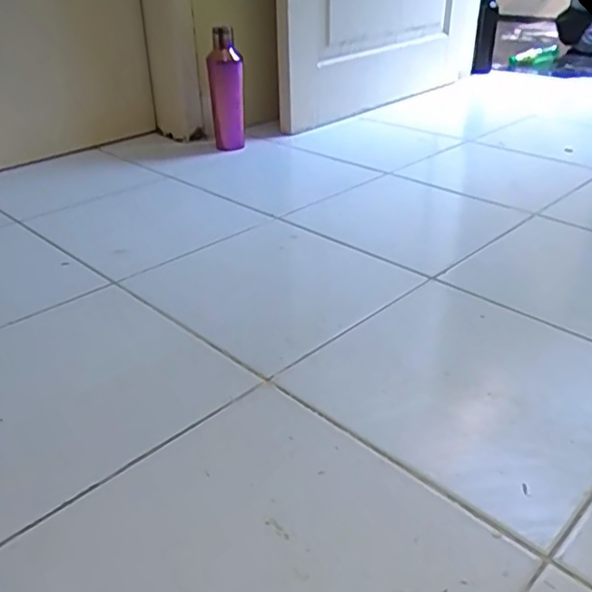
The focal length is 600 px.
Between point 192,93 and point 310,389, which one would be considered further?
point 192,93

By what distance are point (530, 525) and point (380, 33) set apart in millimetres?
1284

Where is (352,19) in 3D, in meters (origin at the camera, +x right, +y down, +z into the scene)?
(0.130, -0.631, 1.366)

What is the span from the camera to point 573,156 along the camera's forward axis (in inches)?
47.35

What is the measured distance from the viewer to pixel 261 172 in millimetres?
1341

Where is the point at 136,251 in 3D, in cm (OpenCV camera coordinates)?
(-33.1, -9.1, 124.2)

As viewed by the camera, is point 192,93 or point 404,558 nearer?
point 404,558

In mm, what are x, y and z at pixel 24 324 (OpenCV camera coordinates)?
(-334, 35, 735)

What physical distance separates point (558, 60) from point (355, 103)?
1.297 meters

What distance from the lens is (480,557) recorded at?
0.438 metres

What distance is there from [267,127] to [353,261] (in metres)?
0.572

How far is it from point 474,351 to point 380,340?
101mm

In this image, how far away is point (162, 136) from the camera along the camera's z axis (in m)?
1.358

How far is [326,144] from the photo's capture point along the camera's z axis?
142.2 cm

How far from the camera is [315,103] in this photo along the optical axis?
4.433 feet

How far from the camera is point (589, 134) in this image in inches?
51.39

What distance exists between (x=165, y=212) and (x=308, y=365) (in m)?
0.661

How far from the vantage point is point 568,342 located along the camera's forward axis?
0.670 m

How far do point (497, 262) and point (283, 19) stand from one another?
29.12 inches

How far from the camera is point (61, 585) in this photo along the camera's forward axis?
17.06 inches

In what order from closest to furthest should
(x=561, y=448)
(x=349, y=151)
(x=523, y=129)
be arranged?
(x=561, y=448), (x=523, y=129), (x=349, y=151)

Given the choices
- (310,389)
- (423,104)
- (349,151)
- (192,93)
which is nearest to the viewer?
(310,389)

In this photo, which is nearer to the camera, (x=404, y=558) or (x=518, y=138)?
(x=404, y=558)
